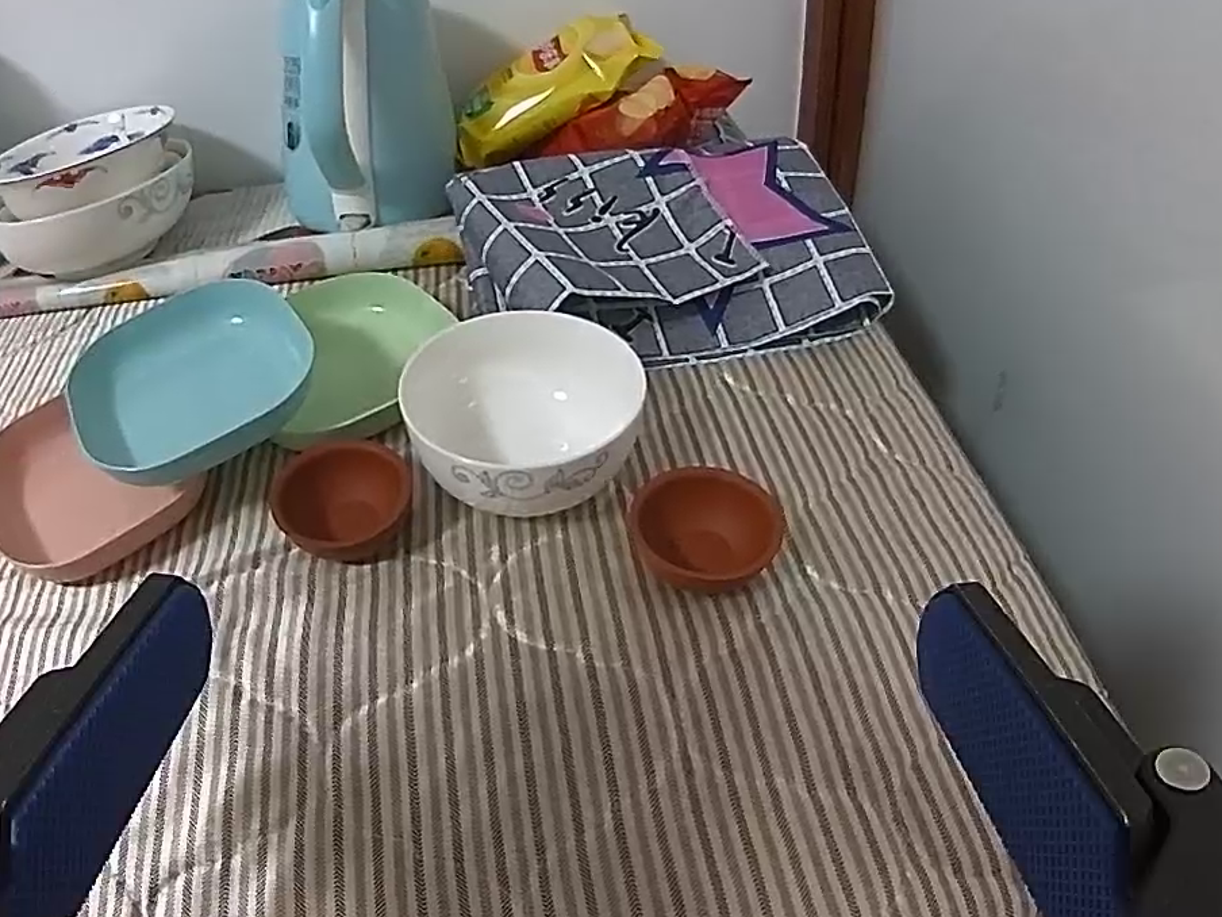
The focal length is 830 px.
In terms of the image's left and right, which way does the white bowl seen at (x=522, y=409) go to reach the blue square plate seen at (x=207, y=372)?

left

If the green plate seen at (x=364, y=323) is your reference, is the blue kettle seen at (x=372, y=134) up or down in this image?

up

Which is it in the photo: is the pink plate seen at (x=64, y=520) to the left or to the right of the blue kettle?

left

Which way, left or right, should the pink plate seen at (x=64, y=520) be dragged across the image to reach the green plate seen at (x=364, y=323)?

right

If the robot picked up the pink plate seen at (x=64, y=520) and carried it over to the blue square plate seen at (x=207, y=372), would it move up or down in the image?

up

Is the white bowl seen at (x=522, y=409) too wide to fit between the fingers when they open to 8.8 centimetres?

yes

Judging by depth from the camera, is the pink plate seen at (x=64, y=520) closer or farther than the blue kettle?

closer

